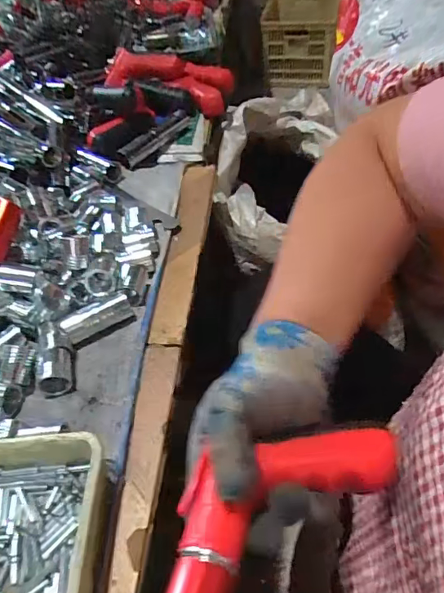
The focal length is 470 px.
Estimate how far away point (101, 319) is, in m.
0.445
